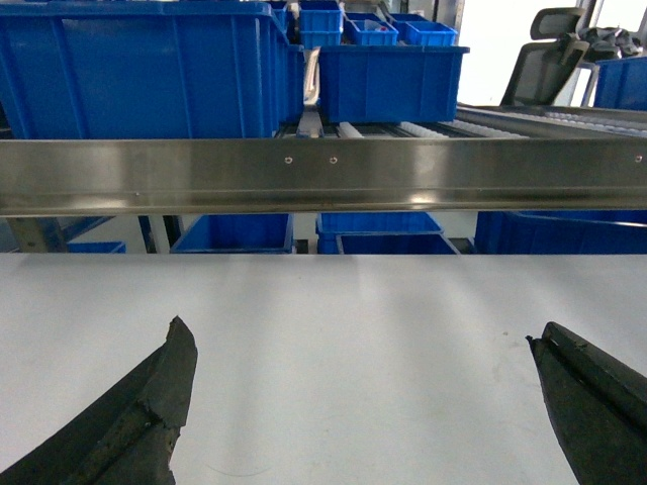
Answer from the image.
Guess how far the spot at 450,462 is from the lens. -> 34.4 cm
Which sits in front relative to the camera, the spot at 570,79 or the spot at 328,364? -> The spot at 328,364
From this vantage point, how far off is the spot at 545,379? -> 9.7 cm
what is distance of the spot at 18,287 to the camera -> 55.4 cm
